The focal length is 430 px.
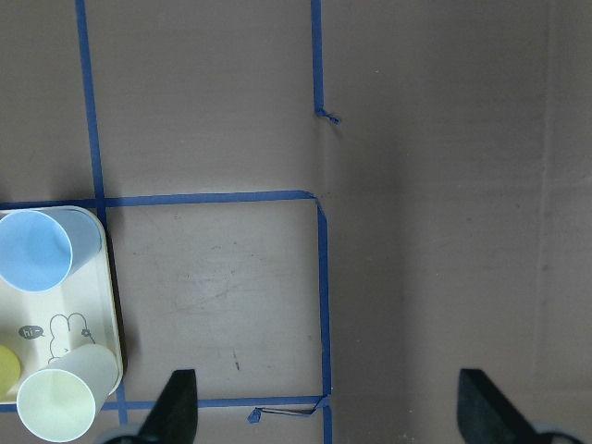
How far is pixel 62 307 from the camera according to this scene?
48.7cm

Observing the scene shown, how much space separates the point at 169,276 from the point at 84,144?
0.168m

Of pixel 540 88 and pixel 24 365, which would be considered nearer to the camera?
pixel 540 88

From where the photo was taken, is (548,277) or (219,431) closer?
(548,277)

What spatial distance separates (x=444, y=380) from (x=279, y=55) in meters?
0.404

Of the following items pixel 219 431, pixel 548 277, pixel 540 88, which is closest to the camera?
pixel 540 88

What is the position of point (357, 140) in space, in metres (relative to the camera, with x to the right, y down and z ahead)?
(0.063, -0.089, 0.454)

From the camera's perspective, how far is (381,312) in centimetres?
48.3

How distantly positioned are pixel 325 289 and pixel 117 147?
0.273 metres

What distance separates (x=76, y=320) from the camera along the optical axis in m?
0.489

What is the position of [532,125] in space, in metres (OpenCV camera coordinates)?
(0.246, -0.104, 0.451)

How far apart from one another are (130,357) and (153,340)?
3.4cm

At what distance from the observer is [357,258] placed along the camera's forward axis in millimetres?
474

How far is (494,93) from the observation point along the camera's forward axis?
1.464 feet

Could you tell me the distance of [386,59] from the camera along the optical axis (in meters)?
0.441

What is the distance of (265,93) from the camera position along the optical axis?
17.62 inches

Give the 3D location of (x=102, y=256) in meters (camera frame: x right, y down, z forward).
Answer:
(-0.218, 0.036, 0.476)

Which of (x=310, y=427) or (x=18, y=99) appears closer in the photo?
(x=18, y=99)

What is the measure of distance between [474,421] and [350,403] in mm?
398

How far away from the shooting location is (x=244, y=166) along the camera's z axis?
0.459 metres

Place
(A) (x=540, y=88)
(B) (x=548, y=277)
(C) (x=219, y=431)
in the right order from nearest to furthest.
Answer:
(A) (x=540, y=88)
(B) (x=548, y=277)
(C) (x=219, y=431)

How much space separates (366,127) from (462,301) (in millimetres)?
221

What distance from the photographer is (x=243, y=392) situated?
0.500 metres
